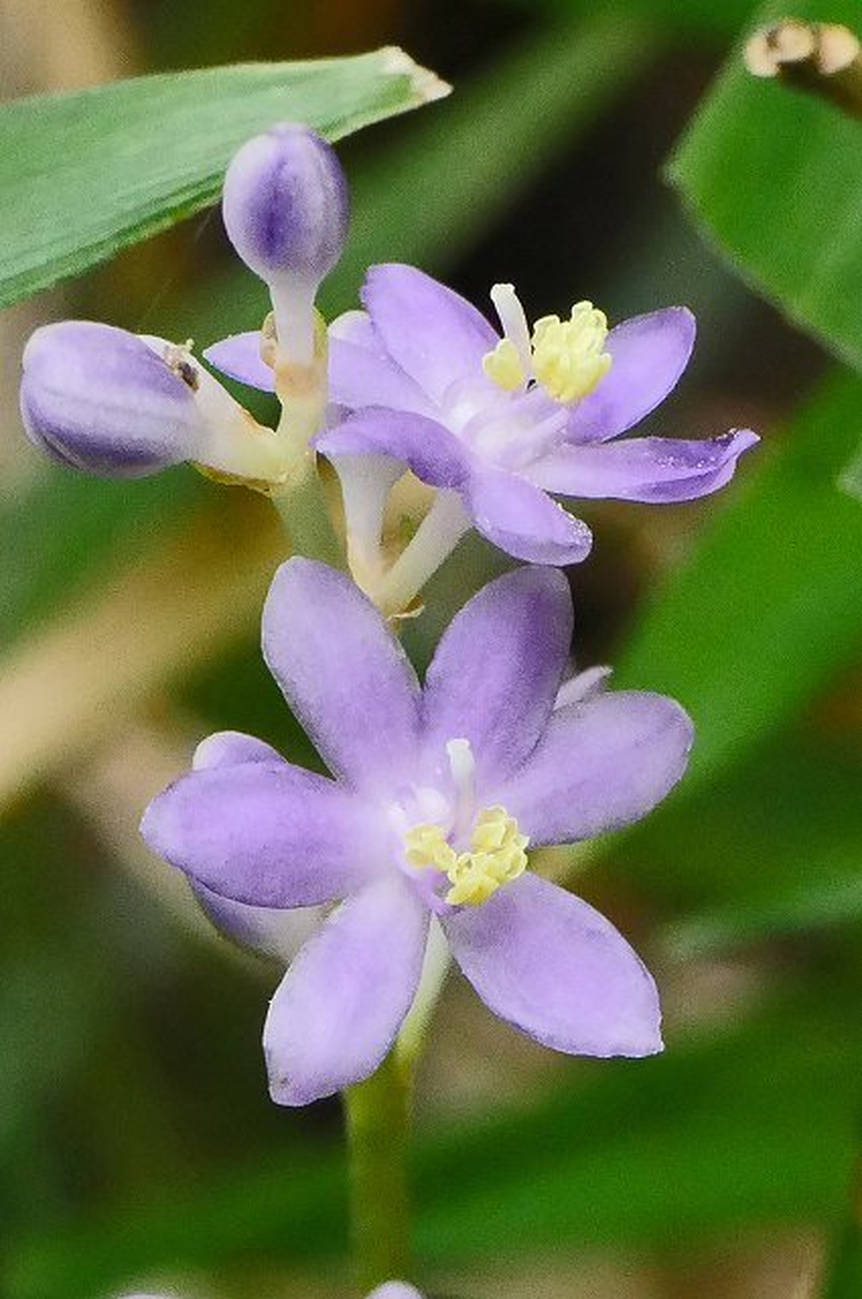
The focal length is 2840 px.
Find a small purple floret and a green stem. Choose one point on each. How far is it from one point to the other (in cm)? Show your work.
Small purple floret: at (418, 786), depth ≈ 6.3 cm
Green stem: at (380, 1172), depth ≈ 6.7 cm
Offset across the image ≈ 0.9 cm
Depth offset = 6.7 - 6.3 = 0.4 cm
Straight-line distance = √(offset across the image² + depth offset²) = √(0.9² + 0.4²) = 1.0 cm
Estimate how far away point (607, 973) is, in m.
0.060
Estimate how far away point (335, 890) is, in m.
0.062
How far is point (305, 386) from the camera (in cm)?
6.2
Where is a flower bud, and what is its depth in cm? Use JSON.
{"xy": [134, 406], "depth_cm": 6.0}
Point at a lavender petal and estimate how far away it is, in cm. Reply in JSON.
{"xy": [266, 835], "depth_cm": 5.9}
